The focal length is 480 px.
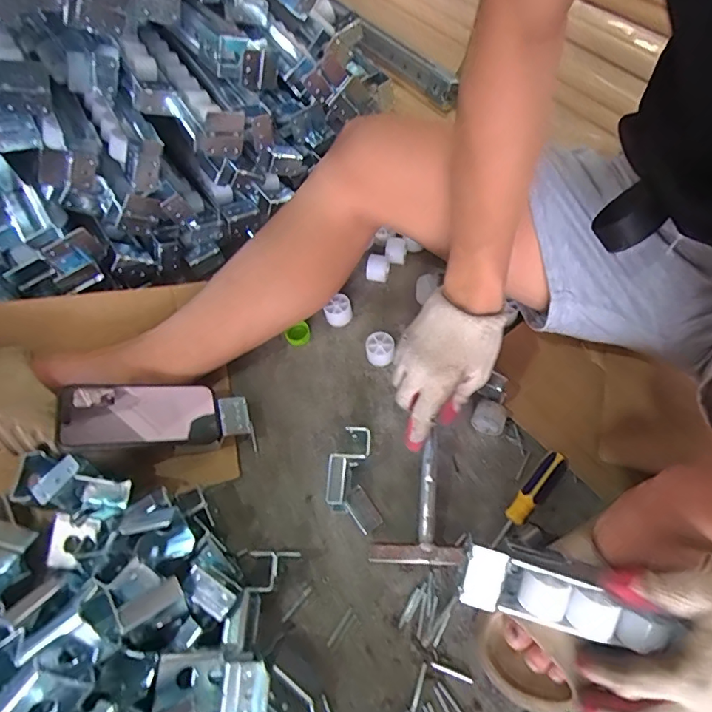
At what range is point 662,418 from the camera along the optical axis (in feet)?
1.584

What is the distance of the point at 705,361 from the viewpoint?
0.399 m

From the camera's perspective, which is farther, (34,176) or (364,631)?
(34,176)

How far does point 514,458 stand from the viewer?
51.0cm

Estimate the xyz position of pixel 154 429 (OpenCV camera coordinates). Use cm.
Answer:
(-20.4, 7.4, 49.7)

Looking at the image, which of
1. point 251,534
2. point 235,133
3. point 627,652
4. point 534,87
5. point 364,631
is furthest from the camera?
point 235,133

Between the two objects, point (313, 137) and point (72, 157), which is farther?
point (313, 137)

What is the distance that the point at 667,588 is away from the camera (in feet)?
1.039

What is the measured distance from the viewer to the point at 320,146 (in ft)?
2.140

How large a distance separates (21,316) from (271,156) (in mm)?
335

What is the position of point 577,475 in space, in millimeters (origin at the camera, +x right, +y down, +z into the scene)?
(236, 127, 498)

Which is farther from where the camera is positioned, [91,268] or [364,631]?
[91,268]

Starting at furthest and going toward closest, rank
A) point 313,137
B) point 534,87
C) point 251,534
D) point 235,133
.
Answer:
point 313,137 > point 235,133 > point 251,534 > point 534,87

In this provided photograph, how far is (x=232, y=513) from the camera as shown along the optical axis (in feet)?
1.683

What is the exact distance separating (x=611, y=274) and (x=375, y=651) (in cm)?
41.3

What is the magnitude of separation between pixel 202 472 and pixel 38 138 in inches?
16.94

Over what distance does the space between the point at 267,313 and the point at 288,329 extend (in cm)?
5.6

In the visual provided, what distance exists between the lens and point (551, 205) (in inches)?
18.22

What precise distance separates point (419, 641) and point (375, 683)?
0.052m

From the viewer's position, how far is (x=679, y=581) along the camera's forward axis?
31.7cm

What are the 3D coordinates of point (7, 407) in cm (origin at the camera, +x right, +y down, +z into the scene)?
(-32.5, 4.8, 46.3)

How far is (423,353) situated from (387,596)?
0.775 ft

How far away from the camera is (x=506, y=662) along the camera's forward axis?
407mm
